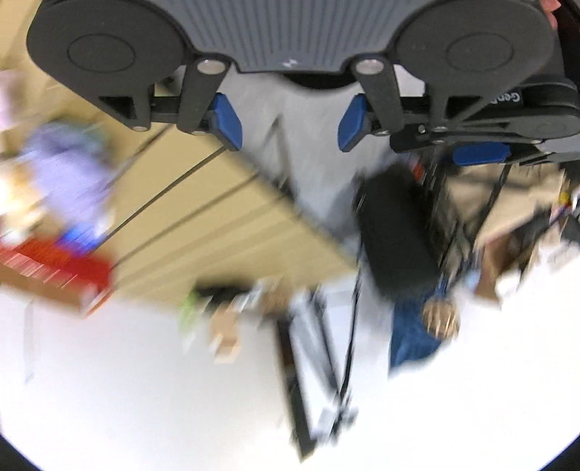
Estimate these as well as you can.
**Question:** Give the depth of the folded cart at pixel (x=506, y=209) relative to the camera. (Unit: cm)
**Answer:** 64.1cm

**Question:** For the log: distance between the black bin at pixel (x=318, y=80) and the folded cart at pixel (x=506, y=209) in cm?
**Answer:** 69.0cm

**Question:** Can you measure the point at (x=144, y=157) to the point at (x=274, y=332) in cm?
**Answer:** 334.8cm

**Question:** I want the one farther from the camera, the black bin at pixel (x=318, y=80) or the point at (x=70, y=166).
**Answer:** the black bin at pixel (x=318, y=80)

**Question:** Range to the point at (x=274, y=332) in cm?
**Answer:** 318.8cm

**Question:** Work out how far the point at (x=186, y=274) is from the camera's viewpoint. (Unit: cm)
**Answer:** 51.8cm

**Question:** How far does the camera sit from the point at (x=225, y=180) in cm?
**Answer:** 31.0cm

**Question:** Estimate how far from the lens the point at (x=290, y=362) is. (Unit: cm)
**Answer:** 337.8cm

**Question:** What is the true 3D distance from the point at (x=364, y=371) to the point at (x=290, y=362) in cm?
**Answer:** 267.3cm

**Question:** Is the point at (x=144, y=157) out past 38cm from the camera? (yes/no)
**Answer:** no

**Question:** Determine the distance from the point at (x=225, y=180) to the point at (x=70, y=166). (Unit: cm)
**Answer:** 17.9cm

